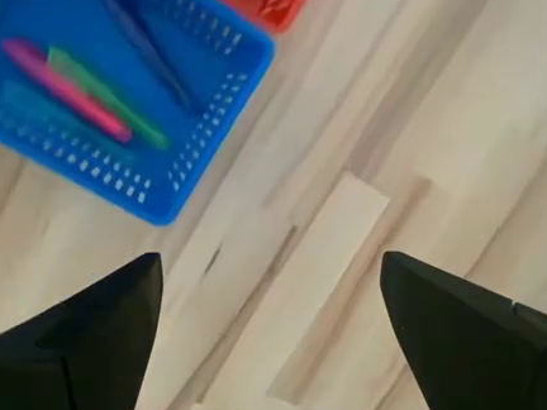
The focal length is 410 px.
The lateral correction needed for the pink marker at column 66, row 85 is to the left.
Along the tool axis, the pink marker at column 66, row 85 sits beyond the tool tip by 14.6 centimetres.
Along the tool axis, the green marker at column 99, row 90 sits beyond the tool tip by 15.0 centimetres.
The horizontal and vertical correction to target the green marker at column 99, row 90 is 9.2 centimetres left and 3.5 centimetres up.
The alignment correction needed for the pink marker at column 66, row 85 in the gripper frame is 11.0 centimetres left and 3.9 centimetres up.
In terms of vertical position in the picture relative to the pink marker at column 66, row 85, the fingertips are further down.
